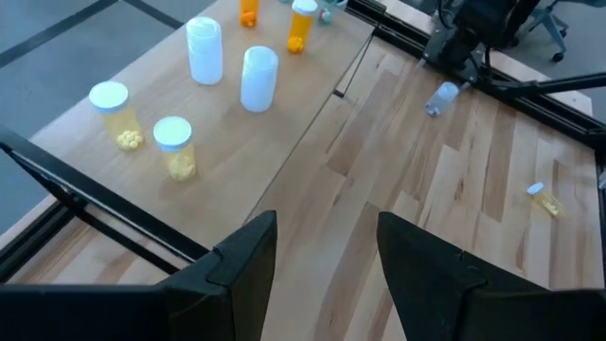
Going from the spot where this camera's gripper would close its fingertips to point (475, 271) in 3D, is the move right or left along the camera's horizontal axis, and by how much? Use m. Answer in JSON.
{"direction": "right", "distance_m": 0.026}

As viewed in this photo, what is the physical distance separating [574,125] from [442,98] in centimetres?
34.1

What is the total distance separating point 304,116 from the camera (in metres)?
0.34

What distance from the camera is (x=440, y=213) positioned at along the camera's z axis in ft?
1.62

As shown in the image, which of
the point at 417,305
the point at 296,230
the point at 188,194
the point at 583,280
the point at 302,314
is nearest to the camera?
the point at 417,305

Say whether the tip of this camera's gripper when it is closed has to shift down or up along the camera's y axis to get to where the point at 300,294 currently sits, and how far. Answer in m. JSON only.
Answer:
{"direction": "down", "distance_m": 0.134}

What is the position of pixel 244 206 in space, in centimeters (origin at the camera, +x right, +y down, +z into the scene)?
(-5.4, 2.9, 27.3)

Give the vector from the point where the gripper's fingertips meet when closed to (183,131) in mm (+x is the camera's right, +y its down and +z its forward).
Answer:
(-100, -50, 117)

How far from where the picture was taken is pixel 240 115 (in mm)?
320

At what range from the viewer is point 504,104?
66.8 cm

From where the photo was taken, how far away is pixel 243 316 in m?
0.07

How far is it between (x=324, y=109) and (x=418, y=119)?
0.19 metres

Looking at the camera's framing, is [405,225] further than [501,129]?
No

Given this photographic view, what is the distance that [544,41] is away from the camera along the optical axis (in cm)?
229.8

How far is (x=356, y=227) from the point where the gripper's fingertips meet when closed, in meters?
0.35

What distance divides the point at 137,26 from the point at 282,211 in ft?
5.86

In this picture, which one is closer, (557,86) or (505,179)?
(505,179)

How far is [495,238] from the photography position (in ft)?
1.61

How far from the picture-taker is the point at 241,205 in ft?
0.89

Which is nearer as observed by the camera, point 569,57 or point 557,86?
point 557,86

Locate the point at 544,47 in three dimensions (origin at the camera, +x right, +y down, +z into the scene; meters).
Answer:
(1.780, -0.928, 2.249)

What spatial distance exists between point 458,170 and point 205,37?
1.531ft

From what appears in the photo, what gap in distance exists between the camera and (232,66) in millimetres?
351

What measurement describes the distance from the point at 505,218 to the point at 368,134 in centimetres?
27.0

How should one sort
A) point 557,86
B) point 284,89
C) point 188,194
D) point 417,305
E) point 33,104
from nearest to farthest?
point 417,305 < point 188,194 < point 284,89 < point 557,86 < point 33,104

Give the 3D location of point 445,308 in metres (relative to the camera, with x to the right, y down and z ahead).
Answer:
(0.030, 0.029, 0.066)

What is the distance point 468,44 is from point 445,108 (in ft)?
0.47
